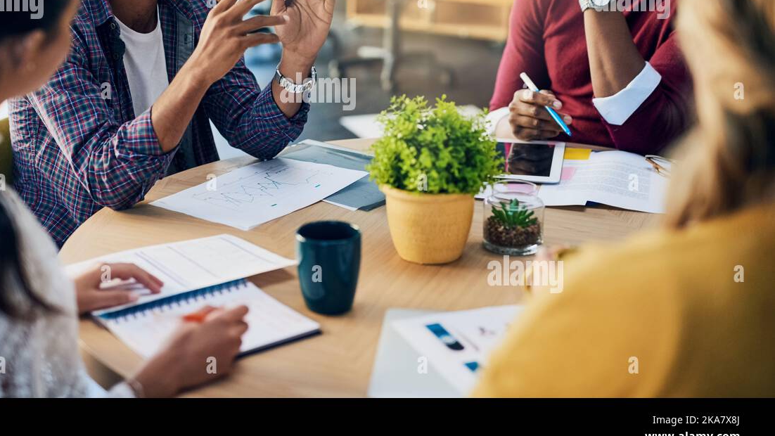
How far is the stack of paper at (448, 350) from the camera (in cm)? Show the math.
Edge pixels: (392, 324), (510, 324)
True span ~ 13.8 cm
Span in the image = 510 - 392 = 118 px
Focal length ~ 860 px
Depth = focal length * true span / span in the image = 860 * 13.8 / 118 = 100.6 cm
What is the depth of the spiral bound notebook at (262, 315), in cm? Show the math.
Edge pixels: (96, 315), (319, 333)
True span ~ 27.8 cm
Span in the image = sqrt((319 - 96)**2 + (333 - 315)**2) = 224 px
Depth = focal length * true span / span in the image = 860 * 27.8 / 224 = 106.7 cm
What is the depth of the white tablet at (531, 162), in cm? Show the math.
Edge pixels: (500, 146), (565, 148)
True span ~ 12.0 cm
Span in the image = sqrt((565 - 500)**2 + (148 - 146)**2) = 65 px
Depth = focal length * true span / span in the image = 860 * 12.0 / 65 = 158.8 cm
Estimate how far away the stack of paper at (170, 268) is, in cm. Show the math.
Edge pixels: (105, 309), (295, 261)
True span ~ 27.4 cm
Span in the image = sqrt((295 - 105)**2 + (309 - 261)**2) = 196 px
Depth = focal length * true span / span in the image = 860 * 27.4 / 196 = 120.2 cm
